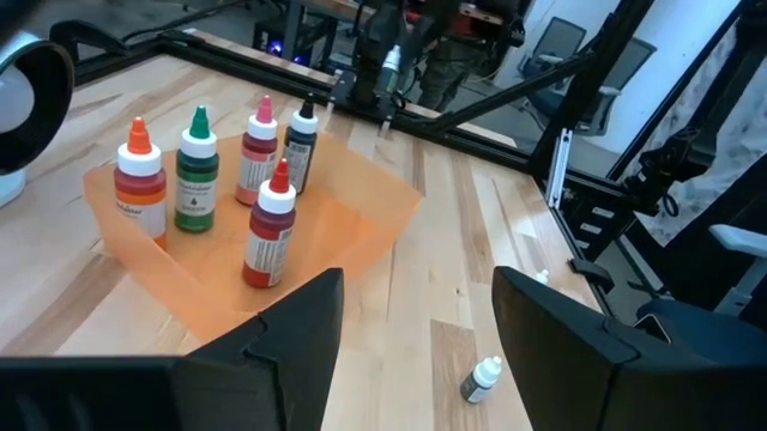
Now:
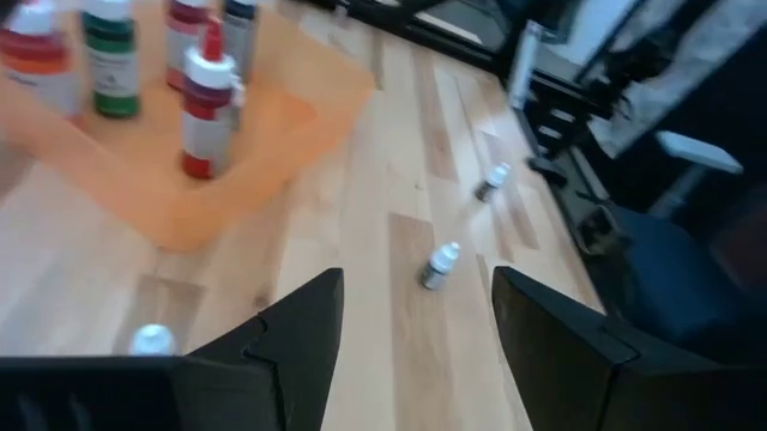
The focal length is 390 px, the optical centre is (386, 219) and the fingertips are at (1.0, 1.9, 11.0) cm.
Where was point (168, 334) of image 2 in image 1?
out of view
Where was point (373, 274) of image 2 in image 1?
[415, 386]
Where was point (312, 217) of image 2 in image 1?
[357, 325]
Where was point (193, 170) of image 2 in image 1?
[253, 282]
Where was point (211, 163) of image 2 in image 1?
[271, 275]
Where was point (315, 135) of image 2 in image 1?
[363, 248]
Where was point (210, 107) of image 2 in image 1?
[274, 229]
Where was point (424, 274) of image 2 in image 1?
[467, 387]
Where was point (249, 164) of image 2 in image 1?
[304, 273]
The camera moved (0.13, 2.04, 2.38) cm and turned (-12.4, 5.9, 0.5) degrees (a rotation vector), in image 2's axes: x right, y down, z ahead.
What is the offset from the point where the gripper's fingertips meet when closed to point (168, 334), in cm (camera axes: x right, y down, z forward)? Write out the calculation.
Same point in image 1: out of view, so can't triangulate
Depth by eye ~ 19.1 cm
Right of the camera = (x - centre x) * depth / focal length = (168 - 386) * 19.1 / 390 = -10.7 cm
Down from the camera = (y - centre y) * depth / focal length = (334 - 219) * 19.1 / 390 = 5.6 cm
From the fingertips = (right, down, depth) - fingertips = (-10.7, 5.6, 19.1) - (1.0, 1.9, 11.0) = (-11.7, 3.7, 8.1) cm
Between the fingers? no
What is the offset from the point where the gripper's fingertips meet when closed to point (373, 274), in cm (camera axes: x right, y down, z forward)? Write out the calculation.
Same point in image 1: (415, 386)
Lens distortion: small
Without the rotation = (415, 386) rotated by (12.4, -5.9, -0.5) degrees = (375, 293)
Shift in y = 293 - 274 = 19 px
Pixels from centre = 293 - 219 = 74 px
Depth = (focal length * move down - pixels from centre * move ahead) / shift = (390 * 2.04 - 74 * 2.38) / 19 = (795.6 - 176.12) / 19 = 619.48 / 19 = 32.6 cm
Right of the camera = (x - centre x) * depth / focal length = (373 - 386) * 32.6 / 390 = -1.1 cm
Down from the camera = (y - centre y) * depth / focal length = (274 - 219) * 32.6 / 390 = 4.6 cm
From the fingertips = (right, down, depth) - fingertips = (-1.1, 4.6, 32.6) - (1.0, 1.9, 11.0) = (-2.1, 2.7, 21.6) cm
Between the fingers? no
